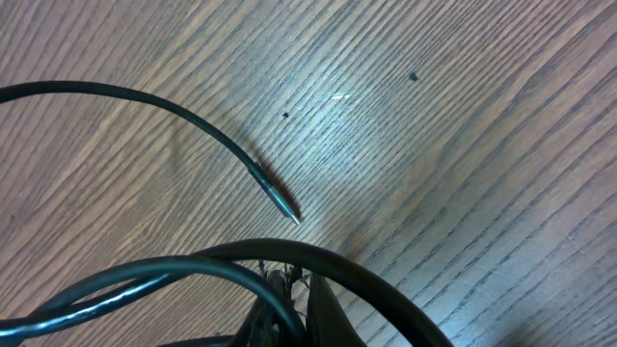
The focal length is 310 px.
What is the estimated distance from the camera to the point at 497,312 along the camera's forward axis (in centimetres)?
16.7

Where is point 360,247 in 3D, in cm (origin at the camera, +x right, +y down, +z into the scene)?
(3.1, 4.3, 18.0)

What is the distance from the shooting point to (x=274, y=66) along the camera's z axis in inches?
7.28

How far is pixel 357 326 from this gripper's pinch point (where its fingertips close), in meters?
0.109

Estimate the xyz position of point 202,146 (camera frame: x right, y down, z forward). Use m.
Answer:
(-0.065, -0.016, 0.197)

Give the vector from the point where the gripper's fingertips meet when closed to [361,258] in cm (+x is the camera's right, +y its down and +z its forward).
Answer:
(3.2, 1.5, 8.5)

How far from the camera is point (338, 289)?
18.4 centimetres

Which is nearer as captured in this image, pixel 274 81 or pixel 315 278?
pixel 315 278

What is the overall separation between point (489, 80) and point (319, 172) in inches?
4.01

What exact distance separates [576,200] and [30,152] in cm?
34.5

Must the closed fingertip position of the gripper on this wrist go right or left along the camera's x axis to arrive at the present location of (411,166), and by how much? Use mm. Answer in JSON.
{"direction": "right", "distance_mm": 58}

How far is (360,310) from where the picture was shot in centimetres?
18.2

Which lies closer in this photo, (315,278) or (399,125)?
(315,278)

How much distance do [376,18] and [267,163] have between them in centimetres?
10.2

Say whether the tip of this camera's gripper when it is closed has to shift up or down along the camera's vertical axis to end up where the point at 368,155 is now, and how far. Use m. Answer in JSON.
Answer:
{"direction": "up", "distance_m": 0.044}

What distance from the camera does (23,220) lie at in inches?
9.03

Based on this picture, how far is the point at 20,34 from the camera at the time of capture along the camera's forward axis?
22.1cm

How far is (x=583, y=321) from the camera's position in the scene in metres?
0.159

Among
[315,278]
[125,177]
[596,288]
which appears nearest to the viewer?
[315,278]

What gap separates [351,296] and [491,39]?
0.524 feet

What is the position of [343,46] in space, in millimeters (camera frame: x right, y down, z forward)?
(21, -70, 176)

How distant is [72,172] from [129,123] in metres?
0.058

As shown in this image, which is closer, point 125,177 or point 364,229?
point 364,229

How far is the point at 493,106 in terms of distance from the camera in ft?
0.532

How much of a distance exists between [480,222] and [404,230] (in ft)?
0.130

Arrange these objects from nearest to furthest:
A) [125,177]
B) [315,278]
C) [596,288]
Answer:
[315,278] < [596,288] < [125,177]

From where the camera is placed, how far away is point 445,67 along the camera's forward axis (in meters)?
0.166
